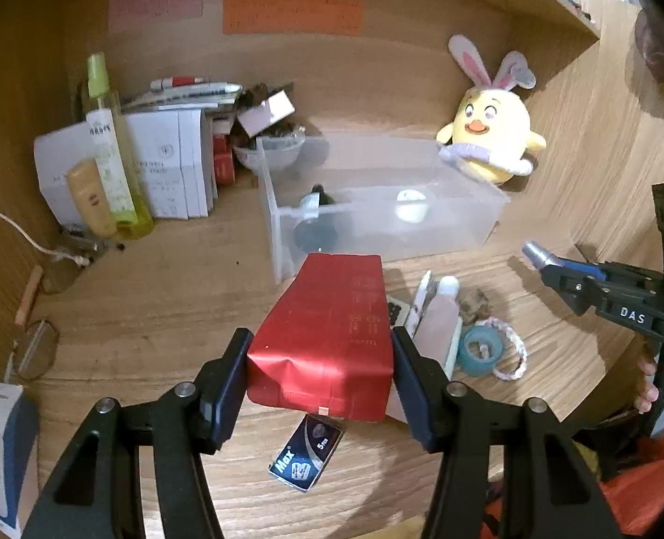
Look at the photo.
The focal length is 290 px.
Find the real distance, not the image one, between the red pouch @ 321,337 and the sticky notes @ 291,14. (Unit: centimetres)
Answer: Around 43.6 centimetres, point to point.
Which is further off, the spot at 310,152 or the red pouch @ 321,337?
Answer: The farther one is the spot at 310,152.
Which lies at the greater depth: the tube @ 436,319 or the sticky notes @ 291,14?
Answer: That's the sticky notes.
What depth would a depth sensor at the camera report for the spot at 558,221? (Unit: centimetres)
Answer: 39.3 centimetres.
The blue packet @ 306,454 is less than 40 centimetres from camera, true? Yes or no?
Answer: Yes.
